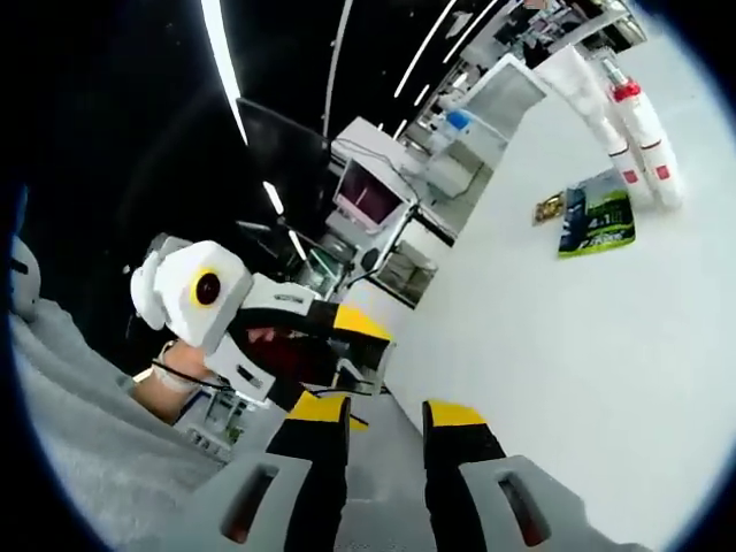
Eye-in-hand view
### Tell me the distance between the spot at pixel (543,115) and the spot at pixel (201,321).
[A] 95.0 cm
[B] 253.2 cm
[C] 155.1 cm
[A] 95.0 cm

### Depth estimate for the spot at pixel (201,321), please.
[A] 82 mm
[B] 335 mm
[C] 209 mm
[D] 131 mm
[D] 131 mm

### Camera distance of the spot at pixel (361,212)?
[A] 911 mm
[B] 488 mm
[A] 911 mm

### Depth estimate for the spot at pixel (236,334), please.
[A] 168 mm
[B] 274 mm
[A] 168 mm

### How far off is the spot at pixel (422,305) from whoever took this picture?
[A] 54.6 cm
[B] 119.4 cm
[A] 54.6 cm

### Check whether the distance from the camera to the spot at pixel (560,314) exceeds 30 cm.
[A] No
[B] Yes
[A] No

